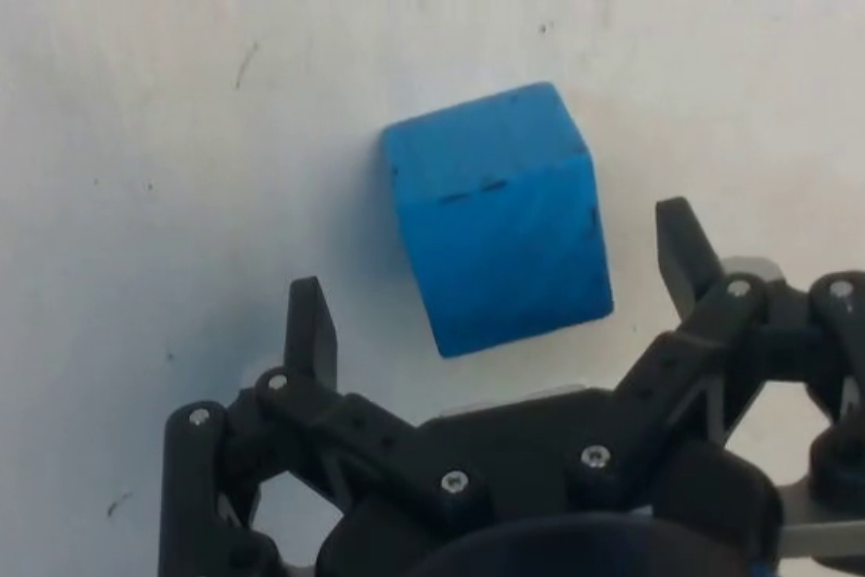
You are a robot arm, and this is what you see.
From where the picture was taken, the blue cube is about 238 millimeters away.
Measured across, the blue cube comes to 49 millimeters.
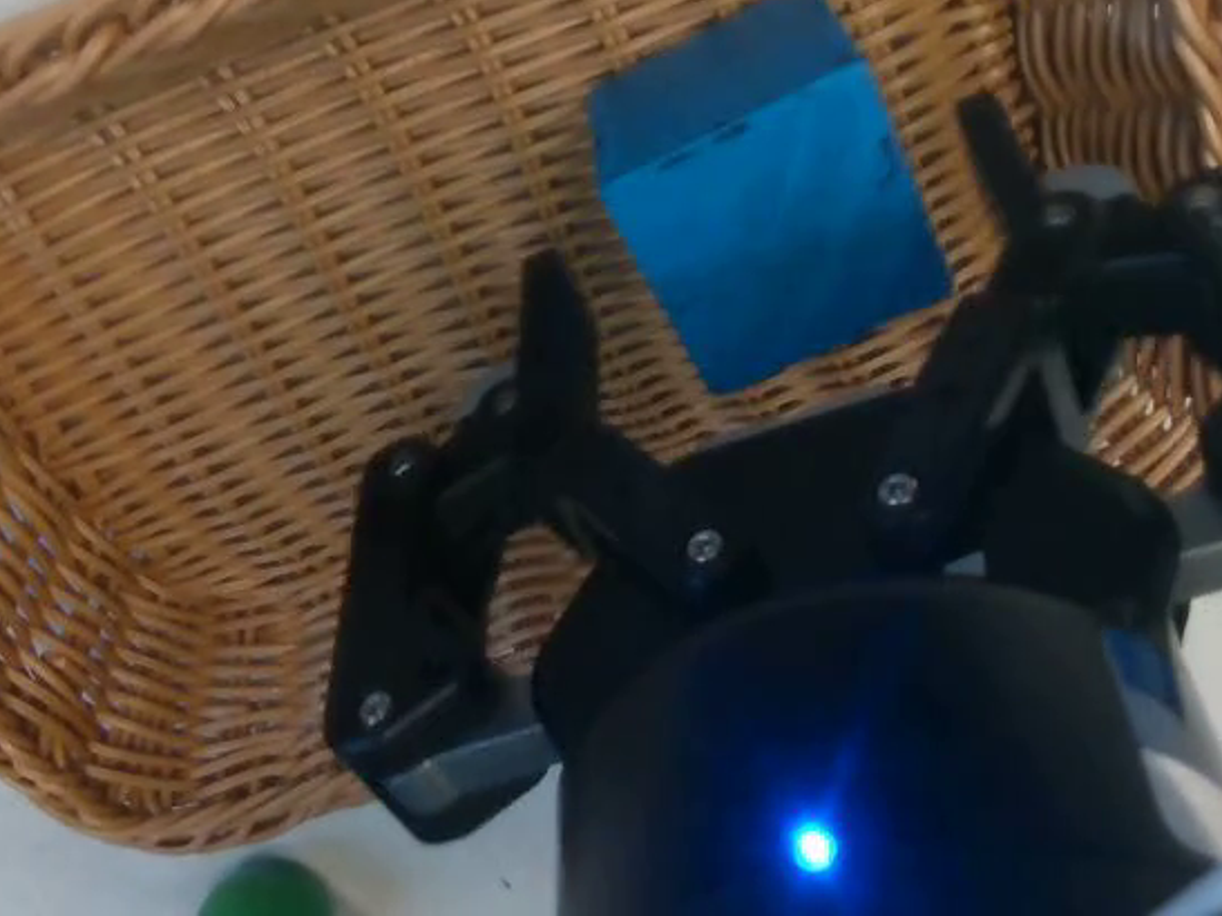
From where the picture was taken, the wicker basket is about 308 millimeters away.
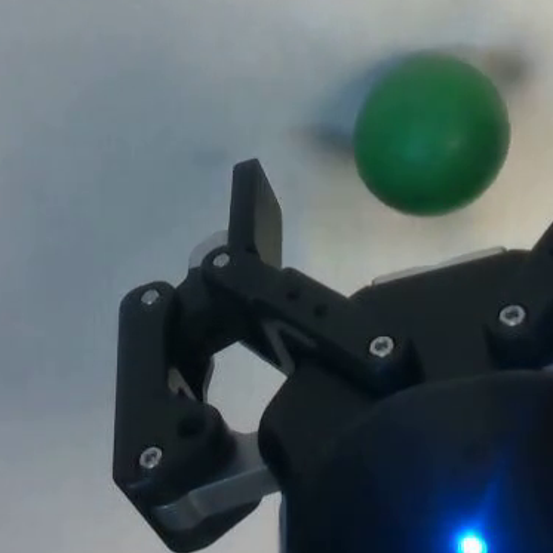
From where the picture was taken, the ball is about 233 millimeters away.
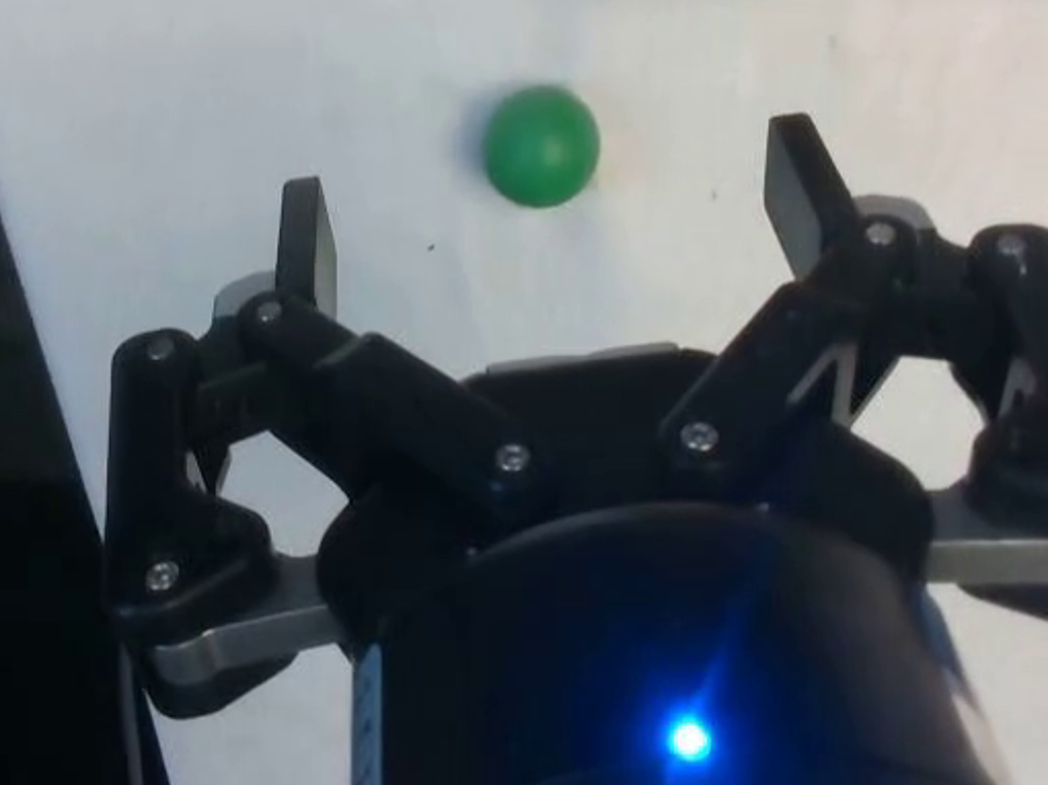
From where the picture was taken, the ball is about 436 millimeters away.
